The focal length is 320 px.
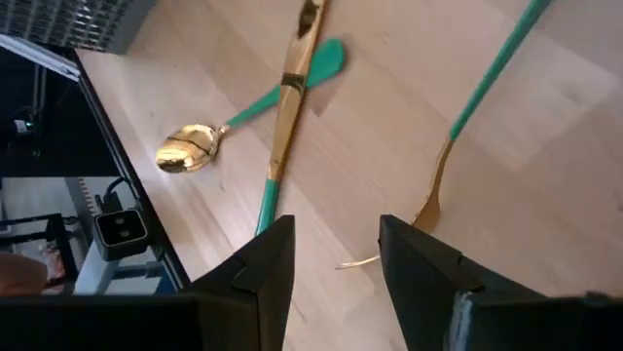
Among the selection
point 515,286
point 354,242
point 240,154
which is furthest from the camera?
point 240,154

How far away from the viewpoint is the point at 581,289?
12.5 centimetres

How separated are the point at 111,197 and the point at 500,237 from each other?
41.1 centimetres

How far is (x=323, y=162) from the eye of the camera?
204 millimetres

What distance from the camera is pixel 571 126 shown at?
4.80 inches

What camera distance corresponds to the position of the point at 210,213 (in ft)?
0.974

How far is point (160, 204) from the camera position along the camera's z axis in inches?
14.42

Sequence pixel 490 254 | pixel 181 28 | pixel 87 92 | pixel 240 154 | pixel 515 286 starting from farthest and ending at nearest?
pixel 87 92 → pixel 181 28 → pixel 240 154 → pixel 490 254 → pixel 515 286

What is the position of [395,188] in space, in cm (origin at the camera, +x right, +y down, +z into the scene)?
(4.7, 0.8, 17.3)

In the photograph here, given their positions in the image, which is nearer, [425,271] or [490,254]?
[425,271]

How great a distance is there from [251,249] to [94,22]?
1.214 ft

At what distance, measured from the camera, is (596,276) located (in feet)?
0.398

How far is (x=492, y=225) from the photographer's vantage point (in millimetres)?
143

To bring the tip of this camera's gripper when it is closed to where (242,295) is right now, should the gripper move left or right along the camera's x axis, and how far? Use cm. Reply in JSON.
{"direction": "left", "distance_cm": 2.2}

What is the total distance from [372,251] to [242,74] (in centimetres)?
16.4

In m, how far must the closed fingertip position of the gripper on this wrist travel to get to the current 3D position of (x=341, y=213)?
0.090

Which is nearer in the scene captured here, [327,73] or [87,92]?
[327,73]

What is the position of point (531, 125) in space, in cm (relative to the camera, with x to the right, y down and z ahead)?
(9.2, -2.0, 13.0)

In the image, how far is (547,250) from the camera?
130mm

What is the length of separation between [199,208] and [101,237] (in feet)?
0.381

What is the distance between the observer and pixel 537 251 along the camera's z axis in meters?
0.133

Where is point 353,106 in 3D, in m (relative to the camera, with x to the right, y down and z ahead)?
(0.025, -0.039, 0.185)

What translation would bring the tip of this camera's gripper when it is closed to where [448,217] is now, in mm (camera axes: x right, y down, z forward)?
(58, 3, 47)

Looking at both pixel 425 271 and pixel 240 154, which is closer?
pixel 425 271

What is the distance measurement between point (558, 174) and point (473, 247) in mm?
47

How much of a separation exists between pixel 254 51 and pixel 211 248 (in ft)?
0.601

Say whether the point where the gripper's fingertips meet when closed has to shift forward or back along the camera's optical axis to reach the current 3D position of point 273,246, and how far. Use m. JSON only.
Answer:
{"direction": "back", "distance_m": 0.033}
